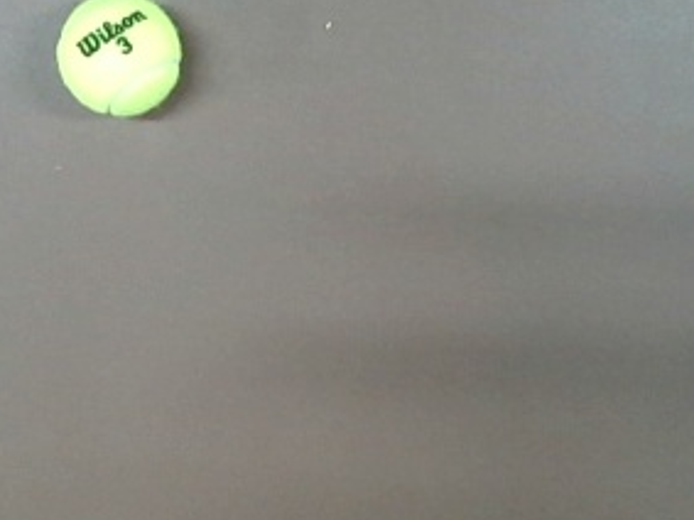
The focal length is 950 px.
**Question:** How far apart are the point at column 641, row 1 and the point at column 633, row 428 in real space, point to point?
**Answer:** 26.9cm

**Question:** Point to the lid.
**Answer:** I can't tell, because I don't see any lid.

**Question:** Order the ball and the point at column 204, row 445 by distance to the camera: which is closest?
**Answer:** The ball

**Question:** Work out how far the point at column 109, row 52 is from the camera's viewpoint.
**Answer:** 49.9cm

